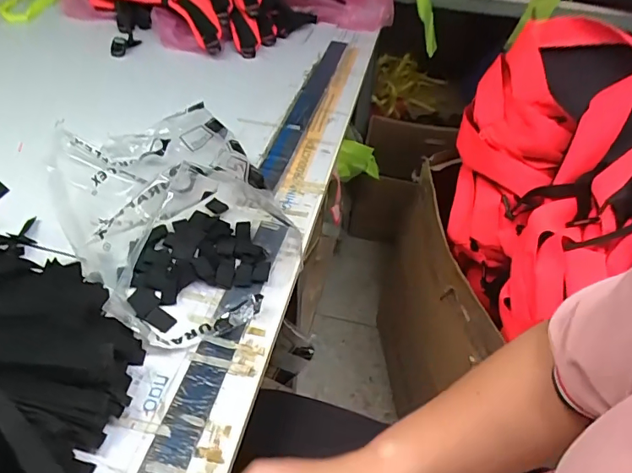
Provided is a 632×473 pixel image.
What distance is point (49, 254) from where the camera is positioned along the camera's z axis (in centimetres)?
56.1

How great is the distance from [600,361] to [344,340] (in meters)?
1.213

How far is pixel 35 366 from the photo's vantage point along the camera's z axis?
0.375 m

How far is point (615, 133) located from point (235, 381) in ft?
2.270

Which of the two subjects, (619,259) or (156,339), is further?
(619,259)

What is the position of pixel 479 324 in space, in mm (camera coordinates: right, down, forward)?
(268, 145, 783)

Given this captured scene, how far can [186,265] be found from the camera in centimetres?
55.6

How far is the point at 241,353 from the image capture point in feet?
1.627

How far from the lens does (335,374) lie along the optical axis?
1362 millimetres

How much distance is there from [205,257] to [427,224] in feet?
1.554

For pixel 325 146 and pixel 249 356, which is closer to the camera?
pixel 249 356

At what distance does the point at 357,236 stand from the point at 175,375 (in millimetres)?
1407

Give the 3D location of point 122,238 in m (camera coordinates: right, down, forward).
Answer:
(-0.240, 0.003, 0.593)

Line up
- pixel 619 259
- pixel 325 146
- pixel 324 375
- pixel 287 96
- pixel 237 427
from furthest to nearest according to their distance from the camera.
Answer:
pixel 324 375
pixel 287 96
pixel 325 146
pixel 619 259
pixel 237 427

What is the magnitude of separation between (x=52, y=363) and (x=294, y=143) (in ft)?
1.686

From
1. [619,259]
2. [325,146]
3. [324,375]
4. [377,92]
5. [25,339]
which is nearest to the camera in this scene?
[25,339]

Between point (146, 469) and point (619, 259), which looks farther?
point (619, 259)

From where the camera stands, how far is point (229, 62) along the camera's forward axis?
1.001 metres

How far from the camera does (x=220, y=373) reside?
18.84 inches

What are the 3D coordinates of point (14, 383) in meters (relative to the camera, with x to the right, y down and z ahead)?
(-0.234, 0.114, 0.370)

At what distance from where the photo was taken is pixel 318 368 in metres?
1.363

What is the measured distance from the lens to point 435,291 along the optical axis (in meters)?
0.941

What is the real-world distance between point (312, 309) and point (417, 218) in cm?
50.9
